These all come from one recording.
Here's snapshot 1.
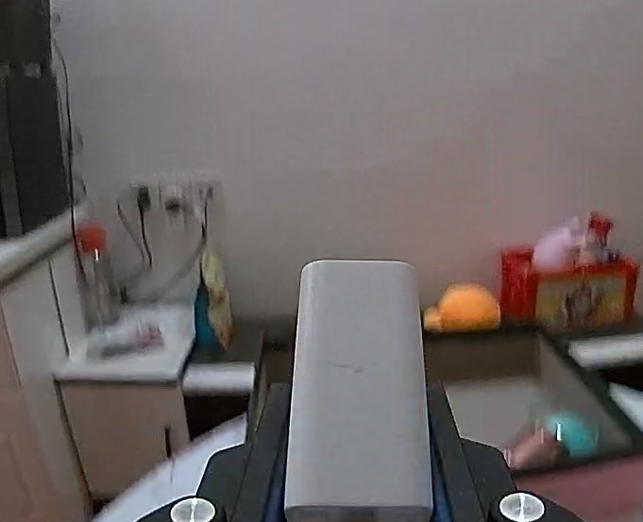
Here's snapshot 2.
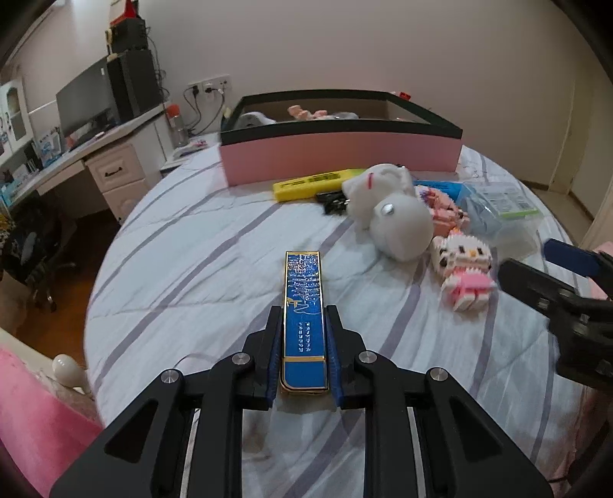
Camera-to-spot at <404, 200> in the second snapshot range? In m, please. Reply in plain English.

The spot at <404, 200> in the second snapshot sits 0.13 meters from the camera.

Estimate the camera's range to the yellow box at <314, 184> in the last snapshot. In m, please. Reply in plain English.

The camera is separated from the yellow box at <314, 184> in the last snapshot by 0.20 meters.

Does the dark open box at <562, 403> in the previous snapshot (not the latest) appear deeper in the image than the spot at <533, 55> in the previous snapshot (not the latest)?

no

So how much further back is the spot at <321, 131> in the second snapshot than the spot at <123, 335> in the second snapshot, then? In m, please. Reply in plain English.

The depth gap between the spot at <123, 335> in the second snapshot and the farther spot at <321, 131> in the second snapshot is 0.09 meters.

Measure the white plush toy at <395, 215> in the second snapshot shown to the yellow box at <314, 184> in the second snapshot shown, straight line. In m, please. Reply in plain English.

distance from the white plush toy at <395, 215> in the second snapshot shown to the yellow box at <314, 184> in the second snapshot shown is roughly 0.09 meters

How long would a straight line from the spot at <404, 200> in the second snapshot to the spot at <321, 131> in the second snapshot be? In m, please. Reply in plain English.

The spot at <404, 200> in the second snapshot and the spot at <321, 131> in the second snapshot sit about 0.12 meters from each other.

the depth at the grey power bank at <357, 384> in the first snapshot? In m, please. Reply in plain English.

The grey power bank at <357, 384> in the first snapshot is at a depth of 0.09 meters.

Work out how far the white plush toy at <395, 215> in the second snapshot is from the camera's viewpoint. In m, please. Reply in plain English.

The image puts the white plush toy at <395, 215> in the second snapshot at a depth of 0.13 meters.

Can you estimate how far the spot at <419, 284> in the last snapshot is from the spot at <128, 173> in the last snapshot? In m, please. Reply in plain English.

As the crow flies, the spot at <128, 173> in the last snapshot to the spot at <419, 284> in the last snapshot is 1.12 meters.

